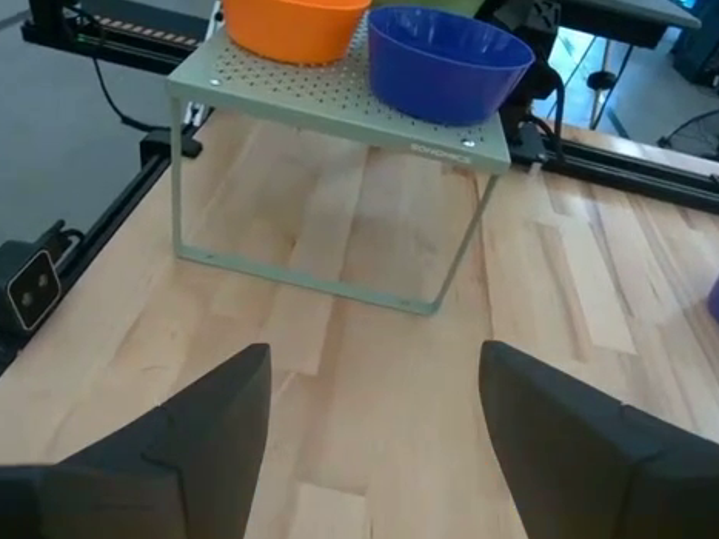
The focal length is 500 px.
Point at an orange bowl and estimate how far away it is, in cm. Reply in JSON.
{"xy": [294, 30], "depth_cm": 35.0}
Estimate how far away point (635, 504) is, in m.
0.06
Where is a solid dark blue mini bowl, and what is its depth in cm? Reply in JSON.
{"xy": [448, 63], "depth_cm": 30.3}
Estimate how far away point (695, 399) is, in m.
0.42
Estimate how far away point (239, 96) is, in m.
0.32
